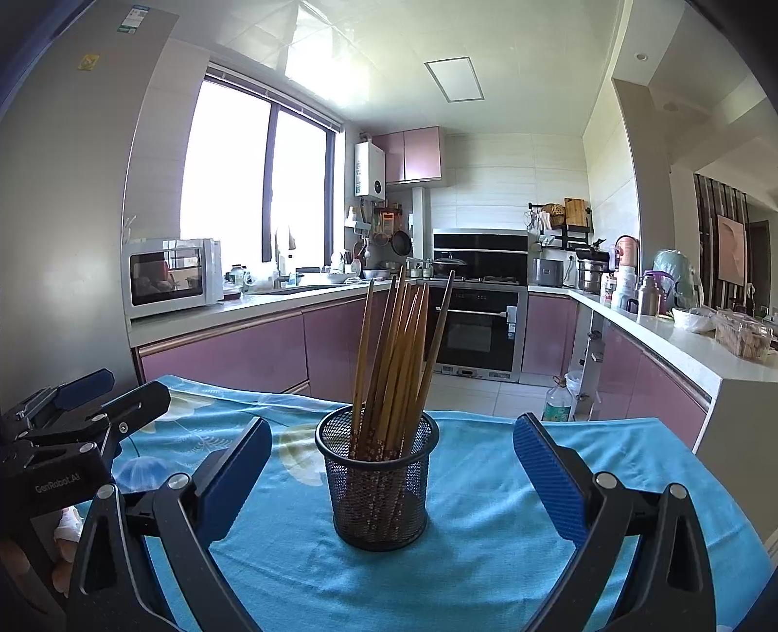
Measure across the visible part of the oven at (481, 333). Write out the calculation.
True size ≈ 79.7 cm
Endpoints: (476, 377), (489, 282)
Size in the image = √((489 - 476)² + (377 - 282)²) = 96 px
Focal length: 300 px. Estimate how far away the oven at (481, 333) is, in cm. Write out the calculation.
Depth = focal length × true size / size in the image = 300 × 79.7 / 96 = 249.1 cm
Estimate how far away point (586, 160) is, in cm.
203.4
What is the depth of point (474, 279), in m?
2.355
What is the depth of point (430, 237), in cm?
291.7
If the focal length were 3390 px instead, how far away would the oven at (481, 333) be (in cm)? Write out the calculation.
Depth = focal length × true size / size in the image = 3390 × 79.7 / 96 = 2814.4 cm
